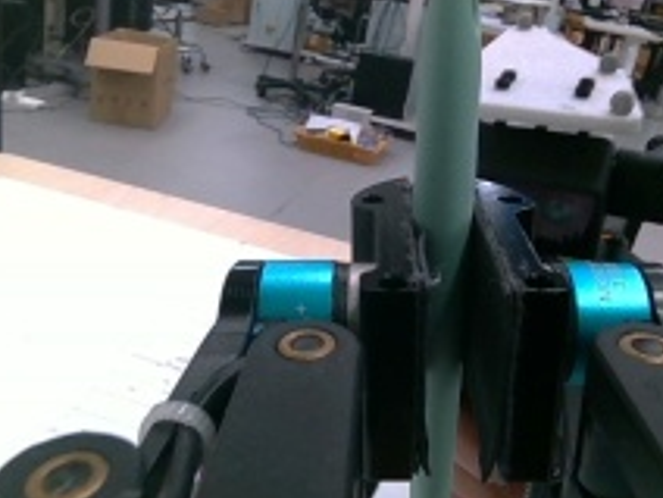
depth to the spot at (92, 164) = 2.46 m
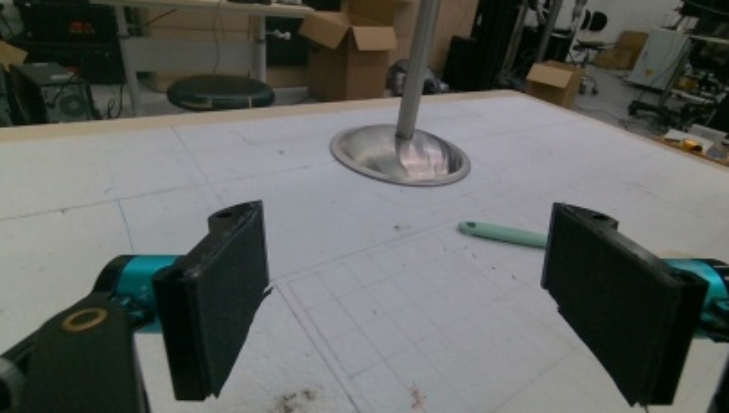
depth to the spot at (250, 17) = 1.77 m
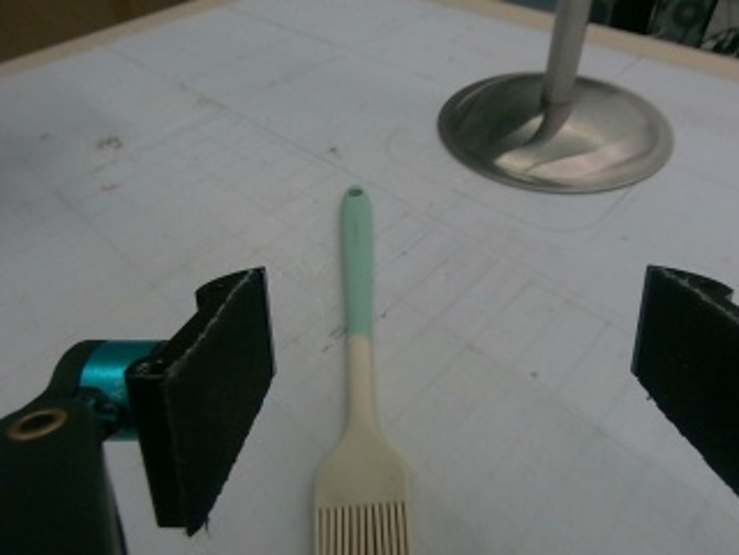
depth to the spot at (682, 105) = 0.32 m
